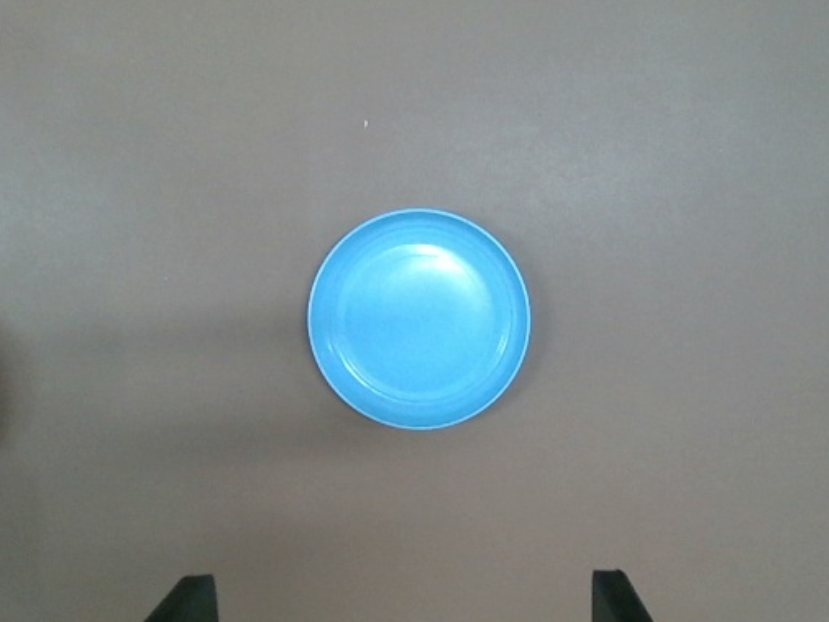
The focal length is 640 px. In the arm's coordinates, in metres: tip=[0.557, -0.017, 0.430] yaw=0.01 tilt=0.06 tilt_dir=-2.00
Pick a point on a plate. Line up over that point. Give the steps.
Plate: at (419, 319)
Where the gripper would land: (441, 340)
Offset right in the image: about -0.020 m
Offset up in the image: about 0.019 m
Image right, in the arm's axes = (cos(yaw), sin(yaw)) = (cos(0.01), sin(0.01)) = (1.000, 0.010)
Image up, in the arm's axes = (-sin(yaw), cos(yaw)) = (-0.010, 1.000)
Move = offset right * image right + offset up * image up = -0.020 * (1.000, 0.010) + 0.019 * (-0.010, 1.000) = (-0.020, 0.019) m
New position = tip + move = (0.557, -0.017) + (-0.020, 0.019) = (0.537, 0.002) m
Length of the move = sqrt((-0.020)^2 + 0.019^2) = 0.028 m
Already lined up (within 0.02 m)? 0.028 >= 0.02, so no
